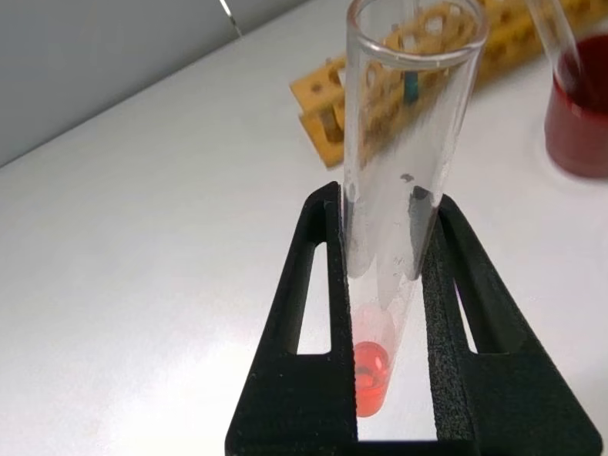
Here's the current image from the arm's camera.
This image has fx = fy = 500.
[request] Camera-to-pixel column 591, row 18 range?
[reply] 43.8 centimeters.
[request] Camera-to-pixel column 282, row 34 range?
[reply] 56.3 centimeters.
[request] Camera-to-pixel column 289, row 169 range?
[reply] 48.4 centimeters.
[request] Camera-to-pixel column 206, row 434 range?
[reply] 40.1 centimeters.
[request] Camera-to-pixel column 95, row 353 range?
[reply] 46.4 centimeters.
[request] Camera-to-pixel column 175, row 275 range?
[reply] 47.4 centimeters.
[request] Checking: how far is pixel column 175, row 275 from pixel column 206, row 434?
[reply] 14.6 centimeters.
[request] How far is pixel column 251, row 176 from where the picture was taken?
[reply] 49.4 centimeters.
